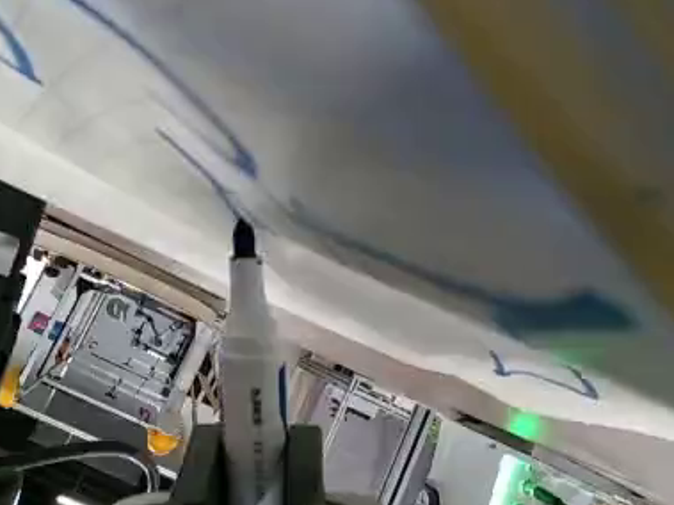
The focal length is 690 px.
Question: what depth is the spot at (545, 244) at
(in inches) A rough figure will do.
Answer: 3 in

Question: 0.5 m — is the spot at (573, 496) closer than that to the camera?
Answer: Nope

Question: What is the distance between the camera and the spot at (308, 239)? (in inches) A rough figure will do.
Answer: 4 in

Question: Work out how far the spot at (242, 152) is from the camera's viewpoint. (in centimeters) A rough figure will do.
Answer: 8 cm

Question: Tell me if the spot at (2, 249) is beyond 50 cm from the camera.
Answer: Nope

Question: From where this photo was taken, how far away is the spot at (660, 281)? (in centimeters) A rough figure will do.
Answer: 7 cm

